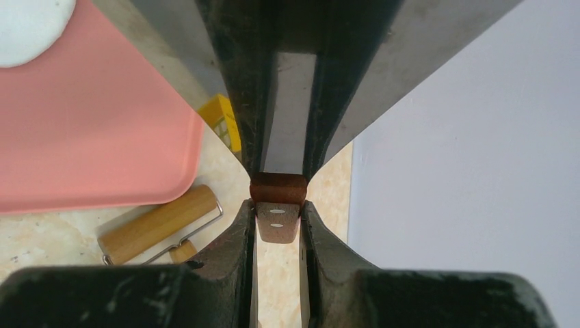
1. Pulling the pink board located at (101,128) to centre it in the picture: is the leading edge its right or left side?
Right.
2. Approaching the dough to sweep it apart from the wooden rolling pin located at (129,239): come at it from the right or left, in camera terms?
Right.
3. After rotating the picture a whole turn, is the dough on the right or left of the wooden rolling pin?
Left.
